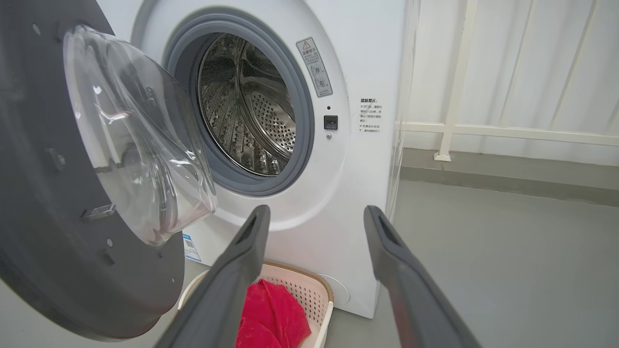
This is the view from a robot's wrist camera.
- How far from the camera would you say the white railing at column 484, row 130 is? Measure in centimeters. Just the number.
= 95.4
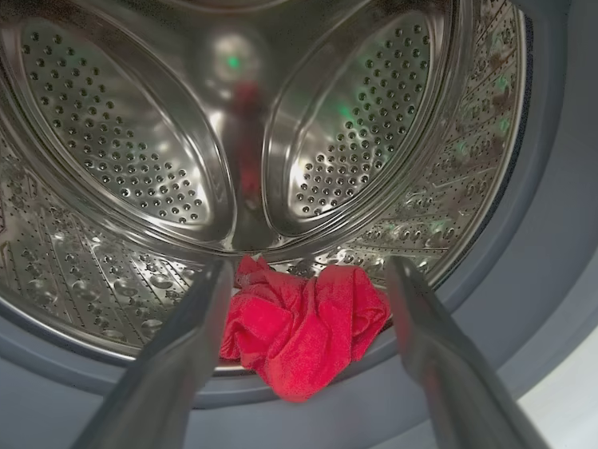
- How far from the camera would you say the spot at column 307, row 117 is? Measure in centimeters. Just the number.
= 43.8
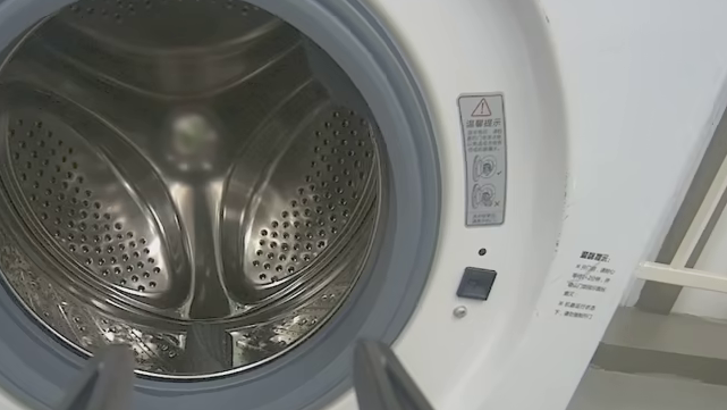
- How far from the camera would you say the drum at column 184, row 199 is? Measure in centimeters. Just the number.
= 67.1
